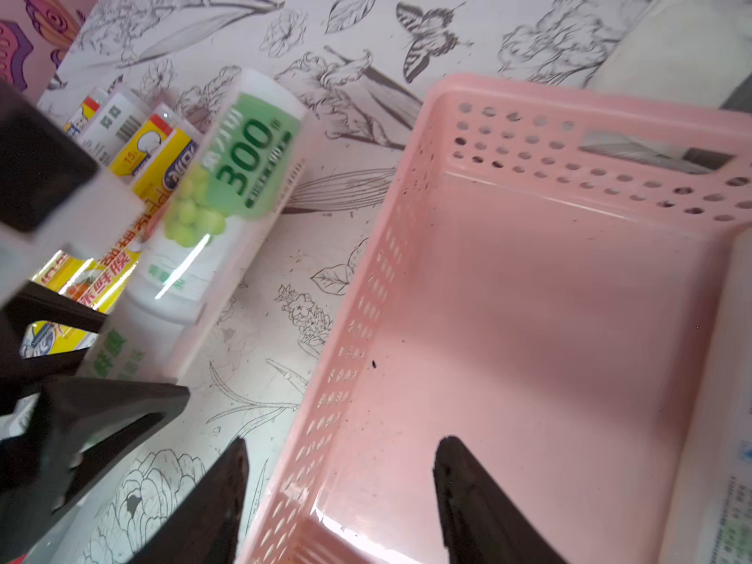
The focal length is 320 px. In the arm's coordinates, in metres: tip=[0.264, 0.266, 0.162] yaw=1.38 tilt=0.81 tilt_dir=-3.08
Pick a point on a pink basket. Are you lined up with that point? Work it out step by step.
Pink basket: pixel (522, 327)
Where the gripper would land if it went straight down: (396, 416)
Gap right in the picture: about 0.091 m
Gap up in the picture: about 0.057 m
Picture right, in the arm's axes = (cos(yaw), sin(yaw)) = (cos(1.38), sin(1.38)) = (0.190, 0.982)
Picture up, in the arm's axes = (-sin(yaw), cos(yaw)) = (-0.982, 0.190)
Move = gap right * picture right + gap up * picture up = 0.091 * (0.190, 0.982) + 0.057 * (-0.982, 0.190) = (-0.039, 0.100) m
Target = tip + move = (0.264, 0.266) + (-0.039, 0.100) = (0.225, 0.366) m
Length of the move = sqrt((-0.039)^2 + 0.100^2) = 0.107 m
Lined up (within 0.02 m)? 0.107 >= 0.02, so no
